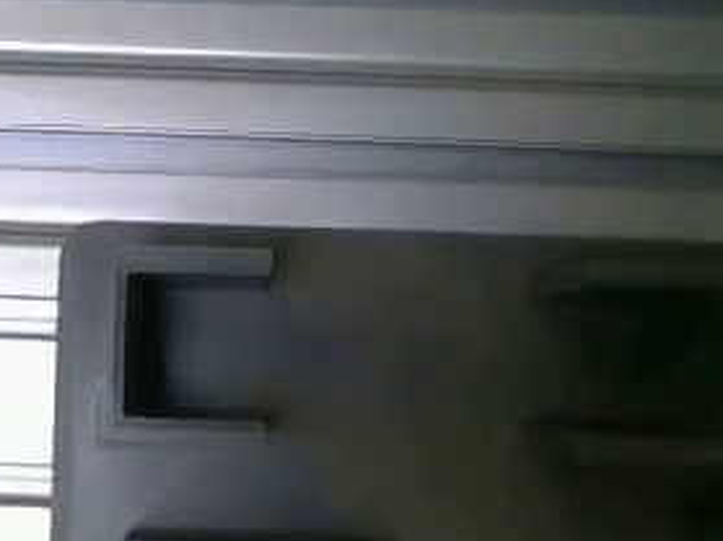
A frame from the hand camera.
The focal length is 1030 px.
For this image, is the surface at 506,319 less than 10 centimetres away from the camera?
no
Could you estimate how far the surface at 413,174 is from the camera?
24.8 centimetres, roughly.
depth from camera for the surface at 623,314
Somewhere near 24.3 centimetres.
